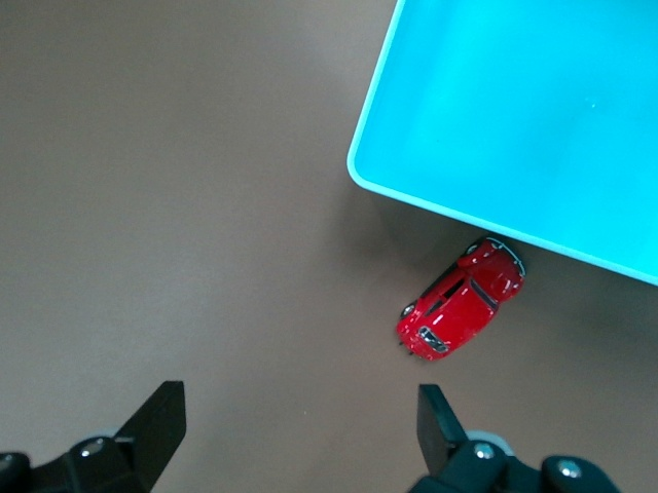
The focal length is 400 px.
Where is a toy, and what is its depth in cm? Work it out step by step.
Location: (465, 298)
Edges: (409, 351), (512, 252)
Apparent span = sqrt((512 - 409)**2 + (351 - 252)**2) = 143 px
Physical span ~ 11.0 cm
Depth = focal length * physical span / apparent span = 400 * 11.0 / 143 = 30.8 cm
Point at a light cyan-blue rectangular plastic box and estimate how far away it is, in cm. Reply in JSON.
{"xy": [508, 122], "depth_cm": 30.4}
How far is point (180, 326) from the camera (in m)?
0.326
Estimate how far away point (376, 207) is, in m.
0.314
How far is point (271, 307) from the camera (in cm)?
32.3
